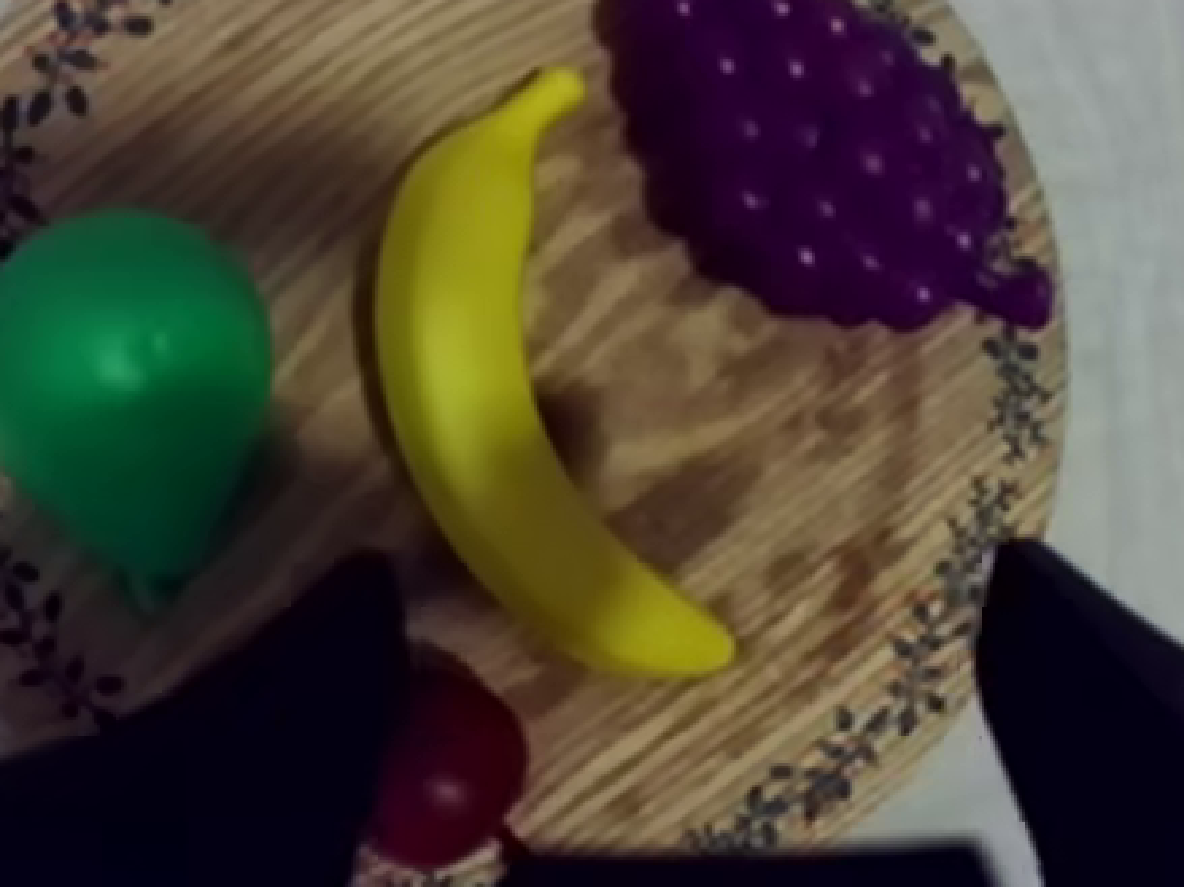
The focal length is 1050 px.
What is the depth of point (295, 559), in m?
0.256
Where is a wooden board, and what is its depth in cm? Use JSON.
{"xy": [815, 459], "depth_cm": 29.6}
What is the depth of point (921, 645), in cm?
30.2
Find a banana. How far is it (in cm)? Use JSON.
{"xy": [538, 548], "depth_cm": 24.4}
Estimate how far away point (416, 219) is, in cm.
23.7
